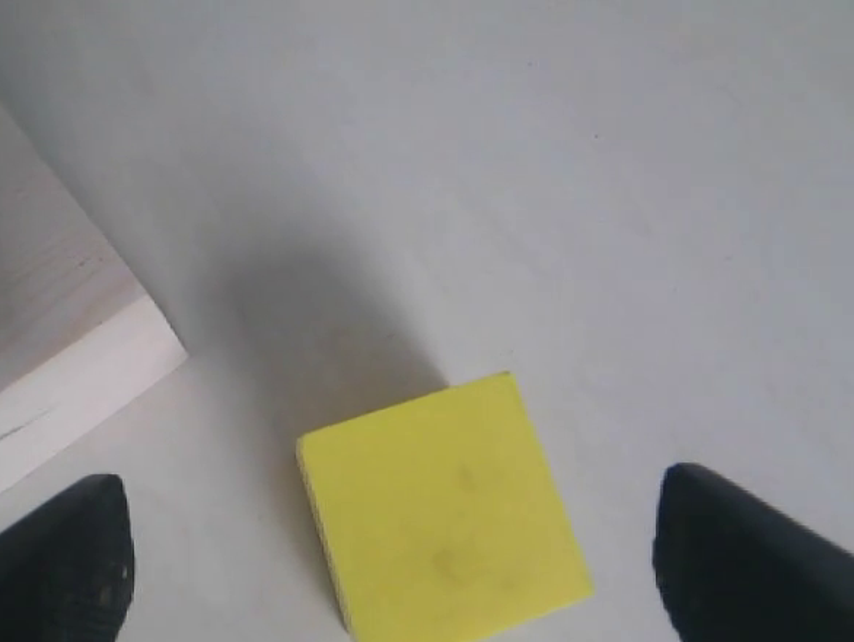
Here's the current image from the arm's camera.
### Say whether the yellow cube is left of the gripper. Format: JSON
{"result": false}

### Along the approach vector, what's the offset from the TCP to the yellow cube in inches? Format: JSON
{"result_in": 1.8}

